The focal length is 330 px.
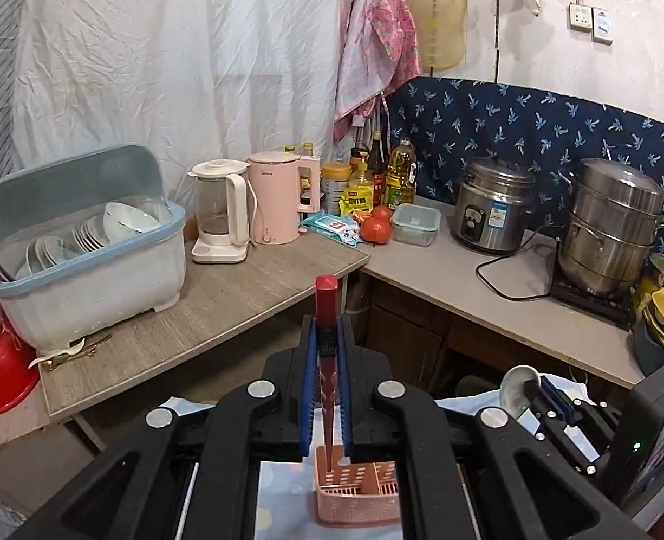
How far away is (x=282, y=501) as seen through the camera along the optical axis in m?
0.363

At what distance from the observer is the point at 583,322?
2.152ft

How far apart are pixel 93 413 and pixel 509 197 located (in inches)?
44.59

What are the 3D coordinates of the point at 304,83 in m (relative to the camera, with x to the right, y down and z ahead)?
(-0.091, -0.612, 0.977)

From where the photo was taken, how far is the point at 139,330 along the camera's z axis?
554 millimetres

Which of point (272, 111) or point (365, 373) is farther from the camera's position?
point (272, 111)

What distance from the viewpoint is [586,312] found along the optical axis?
2.278ft

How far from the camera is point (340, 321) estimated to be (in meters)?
0.120

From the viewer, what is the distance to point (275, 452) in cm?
7.0

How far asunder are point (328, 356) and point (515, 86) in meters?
1.195

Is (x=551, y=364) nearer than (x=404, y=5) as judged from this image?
Yes

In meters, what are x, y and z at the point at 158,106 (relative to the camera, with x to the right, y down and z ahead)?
(-0.414, -0.378, 0.644)

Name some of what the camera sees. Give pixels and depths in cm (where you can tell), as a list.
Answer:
- red chopstick [327,320]: 12.0 cm
- pink utensil basket [359,493]

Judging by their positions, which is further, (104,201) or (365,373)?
(104,201)

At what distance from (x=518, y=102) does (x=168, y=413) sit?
1244 mm

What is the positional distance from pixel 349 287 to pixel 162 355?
0.639 meters

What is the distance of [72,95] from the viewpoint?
1.561ft

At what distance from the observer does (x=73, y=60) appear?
0.435 meters
